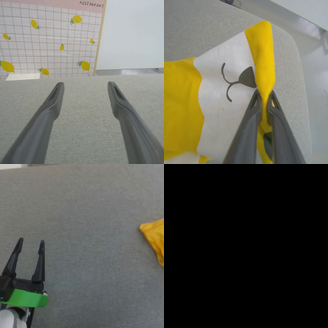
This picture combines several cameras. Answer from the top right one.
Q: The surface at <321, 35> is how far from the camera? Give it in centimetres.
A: It's roughly 113.2 cm from the lens.
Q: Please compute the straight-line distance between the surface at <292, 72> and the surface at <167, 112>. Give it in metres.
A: I get 0.297 m.
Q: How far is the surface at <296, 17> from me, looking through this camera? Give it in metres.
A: The depth is 1.055 m.
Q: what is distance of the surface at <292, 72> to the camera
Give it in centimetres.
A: I'd say 32.0 cm.
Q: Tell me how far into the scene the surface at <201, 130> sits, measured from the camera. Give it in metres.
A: Somewhere near 0.151 m.
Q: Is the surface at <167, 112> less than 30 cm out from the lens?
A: yes
